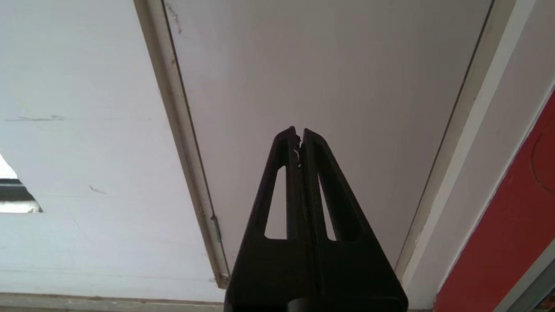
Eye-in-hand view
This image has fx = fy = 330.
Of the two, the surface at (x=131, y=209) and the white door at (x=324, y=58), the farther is the surface at (x=131, y=209).
